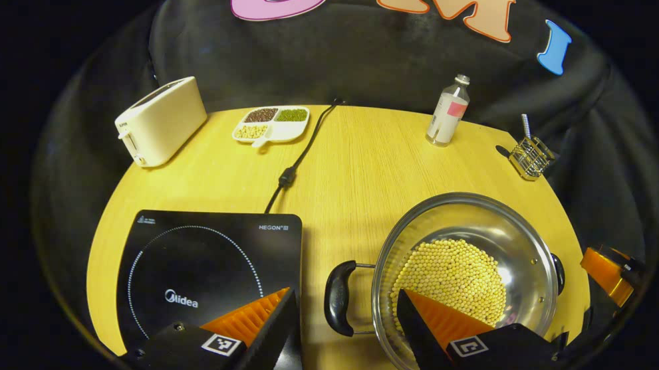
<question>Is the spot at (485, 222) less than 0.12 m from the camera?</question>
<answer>no</answer>
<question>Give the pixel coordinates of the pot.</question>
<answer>(465, 281)</answer>
